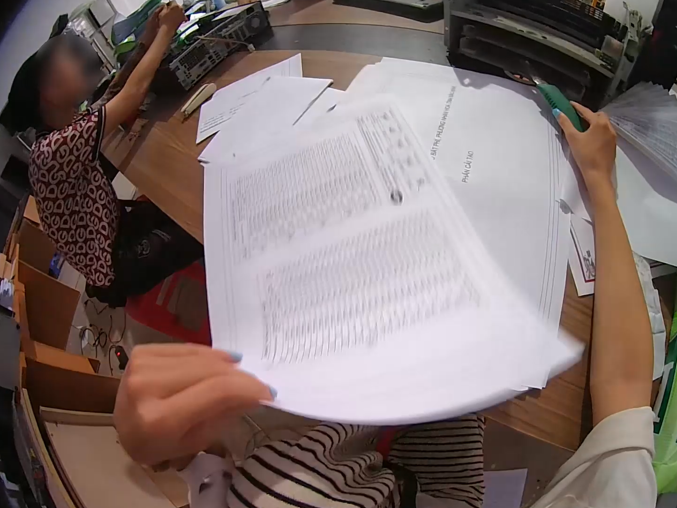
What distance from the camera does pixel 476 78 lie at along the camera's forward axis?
0.356 meters

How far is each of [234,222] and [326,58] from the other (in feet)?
1.178

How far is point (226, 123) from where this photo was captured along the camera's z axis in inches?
17.68

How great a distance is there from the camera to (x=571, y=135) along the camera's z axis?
0.241m

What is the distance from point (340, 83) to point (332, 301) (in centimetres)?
35.2

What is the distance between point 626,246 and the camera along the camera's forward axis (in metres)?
0.178

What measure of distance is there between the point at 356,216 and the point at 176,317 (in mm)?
1122

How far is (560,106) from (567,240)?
196mm

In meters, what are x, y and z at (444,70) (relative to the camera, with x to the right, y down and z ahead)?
(0.157, -0.300, 0.375)

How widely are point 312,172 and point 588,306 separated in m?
0.344

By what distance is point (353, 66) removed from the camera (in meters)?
0.424

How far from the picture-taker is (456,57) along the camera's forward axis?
1.253 ft

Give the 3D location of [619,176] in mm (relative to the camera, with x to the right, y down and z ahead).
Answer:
(350, -107, 227)

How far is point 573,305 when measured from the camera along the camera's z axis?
0.209 metres

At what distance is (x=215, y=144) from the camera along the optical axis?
1.408 ft

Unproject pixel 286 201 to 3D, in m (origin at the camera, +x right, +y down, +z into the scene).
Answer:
(-0.063, -0.061, 0.337)

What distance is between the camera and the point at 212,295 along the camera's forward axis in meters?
0.319
